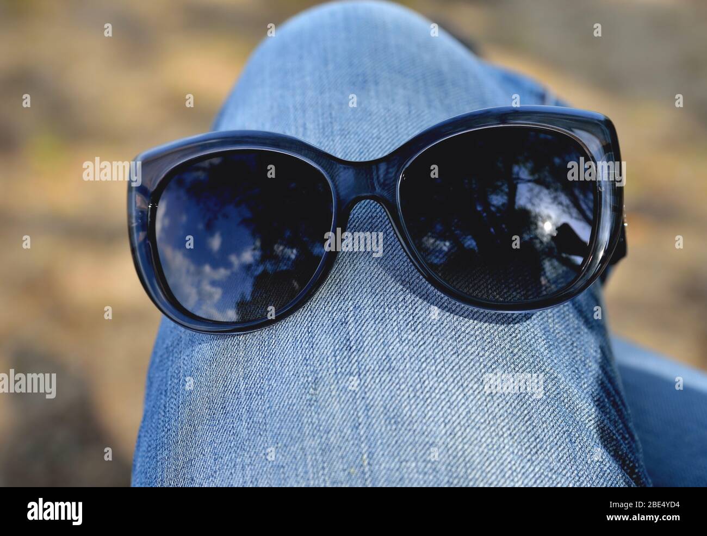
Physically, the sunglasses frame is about 143 mm in length.
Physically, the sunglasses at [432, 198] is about 143 mm in length.
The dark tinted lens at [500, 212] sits 204 mm from the camera.
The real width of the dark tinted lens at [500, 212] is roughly 56 mm.
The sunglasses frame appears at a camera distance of 211 mm.
